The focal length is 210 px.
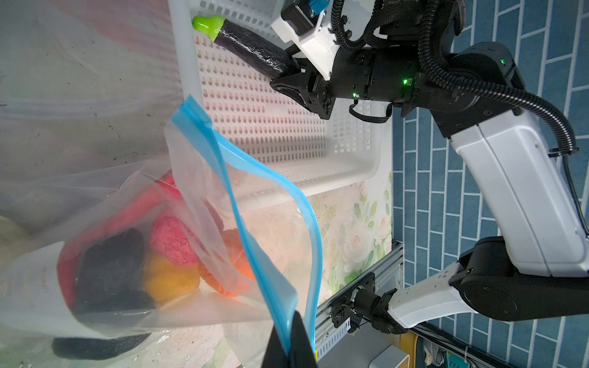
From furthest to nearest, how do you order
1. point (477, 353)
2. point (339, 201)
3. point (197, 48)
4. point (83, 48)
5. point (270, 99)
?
point (477, 353)
point (339, 201)
point (270, 99)
point (197, 48)
point (83, 48)

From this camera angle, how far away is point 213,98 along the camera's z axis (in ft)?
1.001

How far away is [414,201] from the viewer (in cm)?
71.8

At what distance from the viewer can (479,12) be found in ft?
1.679

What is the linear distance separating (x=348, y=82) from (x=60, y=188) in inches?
13.28

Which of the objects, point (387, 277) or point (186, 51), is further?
point (387, 277)

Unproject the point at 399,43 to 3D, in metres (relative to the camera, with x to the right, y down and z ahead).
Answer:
(0.115, -0.150, 0.210)

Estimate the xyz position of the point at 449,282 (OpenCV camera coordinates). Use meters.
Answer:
(0.262, 0.122, 0.330)

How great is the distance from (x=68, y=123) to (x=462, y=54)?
393 millimetres

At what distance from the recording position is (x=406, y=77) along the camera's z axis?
210 millimetres

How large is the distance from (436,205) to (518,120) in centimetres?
57.1

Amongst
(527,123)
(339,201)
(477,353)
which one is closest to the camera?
(527,123)

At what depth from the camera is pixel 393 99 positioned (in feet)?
0.754

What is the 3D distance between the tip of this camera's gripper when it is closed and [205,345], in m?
0.321

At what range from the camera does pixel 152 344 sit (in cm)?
28.7

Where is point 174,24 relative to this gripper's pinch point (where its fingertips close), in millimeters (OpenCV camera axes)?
(-101, -200, 93)

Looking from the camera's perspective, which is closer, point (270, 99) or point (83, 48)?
point (83, 48)

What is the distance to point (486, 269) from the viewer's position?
277mm

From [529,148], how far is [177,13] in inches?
13.14

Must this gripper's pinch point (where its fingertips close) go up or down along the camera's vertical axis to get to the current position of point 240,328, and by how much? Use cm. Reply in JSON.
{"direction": "down", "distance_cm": 15.1}

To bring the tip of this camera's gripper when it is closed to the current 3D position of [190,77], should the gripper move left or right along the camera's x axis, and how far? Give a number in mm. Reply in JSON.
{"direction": "left", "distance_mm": 91}

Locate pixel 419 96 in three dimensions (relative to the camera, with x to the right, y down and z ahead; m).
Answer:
(0.134, -0.098, 0.207)

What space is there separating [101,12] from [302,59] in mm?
230

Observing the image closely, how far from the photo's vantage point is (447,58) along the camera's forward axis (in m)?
0.193

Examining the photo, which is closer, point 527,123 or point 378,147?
point 527,123

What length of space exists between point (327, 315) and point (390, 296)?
0.161 metres

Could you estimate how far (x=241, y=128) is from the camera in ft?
1.110
